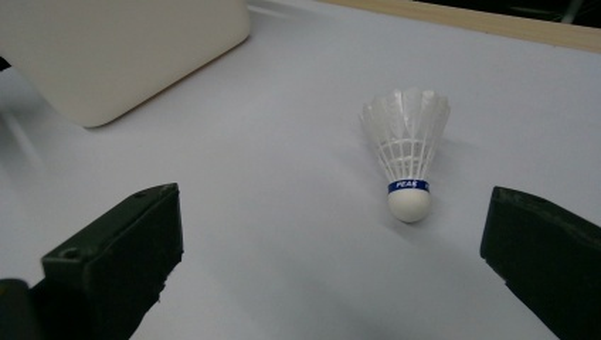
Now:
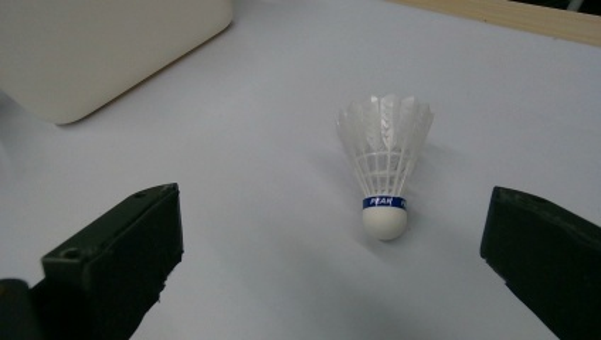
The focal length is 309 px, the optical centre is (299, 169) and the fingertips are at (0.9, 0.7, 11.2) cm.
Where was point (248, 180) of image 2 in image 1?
[272, 175]
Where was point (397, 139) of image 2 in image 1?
[419, 128]
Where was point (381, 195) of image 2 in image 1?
[406, 178]
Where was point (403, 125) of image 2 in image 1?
[424, 115]
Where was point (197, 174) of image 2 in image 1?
[220, 171]
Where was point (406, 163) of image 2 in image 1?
[428, 150]
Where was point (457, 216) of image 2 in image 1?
[474, 201]
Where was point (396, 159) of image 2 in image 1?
[419, 146]
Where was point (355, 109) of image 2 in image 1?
[379, 102]
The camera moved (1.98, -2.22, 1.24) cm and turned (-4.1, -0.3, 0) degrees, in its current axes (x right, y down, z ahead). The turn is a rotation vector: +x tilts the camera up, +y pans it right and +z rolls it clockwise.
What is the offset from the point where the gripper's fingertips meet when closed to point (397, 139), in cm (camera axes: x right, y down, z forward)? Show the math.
Match in image 1: (419, 128)
Lens distortion: small
Without the rotation = (419, 128) rotated by (4.1, 0.3, 0) degrees = (422, 105)
Disparity in y = 105 - 139 = -34 px
Pixels from centre = 105 - 169 = -64 px
Depth = (focal length · move down - pixels from centre · move ahead) / disparity = (309 · (-2.22) - (-64) · 1.24) / (-34) = (-685.98 - (-79.36)) / (-34) = -606.62 / (-34) = 17.8 cm
Right of the camera = (x - centre x) · depth / focal length = (397 - 299) · 17.8 / 309 = 5.6 cm
Down from the camera = (y - centre y) · depth / focal length = (139 - 169) · 17.8 / 309 = -1.7 cm
Offset = (right, down, depth) - fingertips = (5.6, -1.7, 17.8) - (0.9, 0.7, 11.2) = (4.7, -2.4, 6.6) cm
Is that point where the fingertips would close? no
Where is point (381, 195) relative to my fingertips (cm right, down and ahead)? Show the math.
Match in image 1: (406, 178)
Lens distortion: small
Without the rotation = (406, 178) rotated by (4.1, 0.3, 0) degrees = (408, 156)
Disparity in y = 156 - 195 = -39 px
Pixels from centre = 156 - 169 = -13 px
Depth = (focal length · move down - pixels from centre · move ahead) / disparity = (309 · (-2.22) - (-13) · 1.24) / (-39) = (-685.98 - (-16.12)) / (-39) = -669.86 / (-39) = 17.2 cm
Right of the camera = (x - centre x) · depth / focal length = (381 - 299) · 17.2 / 309 = 4.6 cm
Down from the camera = (y - centre y) · depth / focal length = (195 - 169) · 17.2 / 309 = 1.4 cm
Offset = (right, down, depth) - fingertips = (4.6, 1.4, 17.2) - (0.9, 0.7, 11.2) = (3.7, 0.7, 6.0) cm
Is that point where the fingertips would close? no
